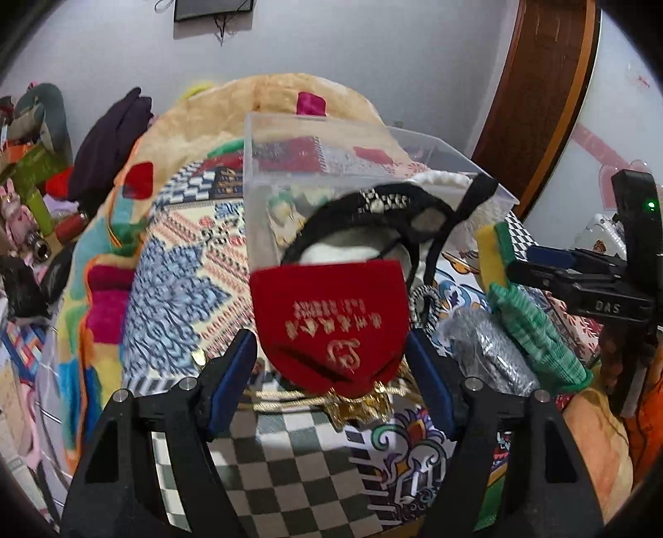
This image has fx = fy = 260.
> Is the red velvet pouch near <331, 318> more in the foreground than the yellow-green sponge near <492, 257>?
Yes
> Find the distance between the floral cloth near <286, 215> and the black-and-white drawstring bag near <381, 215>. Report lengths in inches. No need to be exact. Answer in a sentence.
The segment joining the floral cloth near <286, 215> and the black-and-white drawstring bag near <381, 215> has a length of 2 in.
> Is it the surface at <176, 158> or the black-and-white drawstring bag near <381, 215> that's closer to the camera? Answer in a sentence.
Out of the surface at <176, 158> and the black-and-white drawstring bag near <381, 215>, closest to the camera is the black-and-white drawstring bag near <381, 215>.
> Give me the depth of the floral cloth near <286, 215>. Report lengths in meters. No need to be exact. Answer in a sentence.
Looking through the camera, the floral cloth near <286, 215> is about 0.15 m away.
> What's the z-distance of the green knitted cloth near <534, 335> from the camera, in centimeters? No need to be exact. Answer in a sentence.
Seen from the camera, the green knitted cloth near <534, 335> lies at a depth of 12 cm.
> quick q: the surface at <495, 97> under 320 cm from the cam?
Yes
